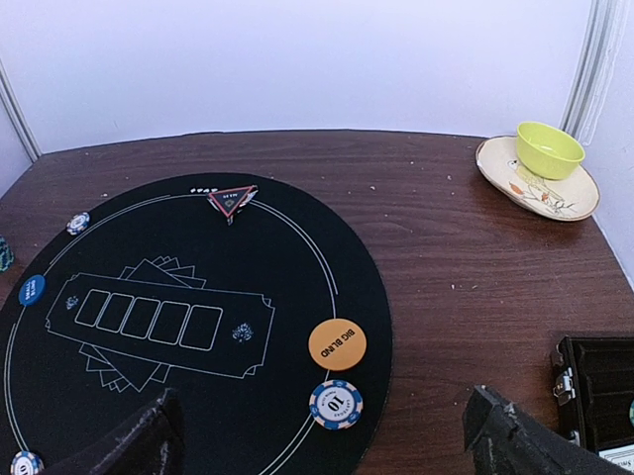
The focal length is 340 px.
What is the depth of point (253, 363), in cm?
26.6
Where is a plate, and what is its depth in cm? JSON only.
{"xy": [571, 198], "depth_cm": 38.3}
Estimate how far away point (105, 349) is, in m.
0.271
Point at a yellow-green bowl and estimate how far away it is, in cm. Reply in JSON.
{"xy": [536, 153], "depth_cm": 38.5}
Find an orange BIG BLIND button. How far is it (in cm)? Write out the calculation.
Position in the image: (338, 343)
Endpoints: (308, 344), (366, 344)
Span in pixels = 366 - 308 = 58 px
True span ~ 4.8 cm
Depth = focal length * true span / span in pixels = 340 * 4.8 / 58 = 28.1 cm
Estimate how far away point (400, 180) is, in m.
0.438
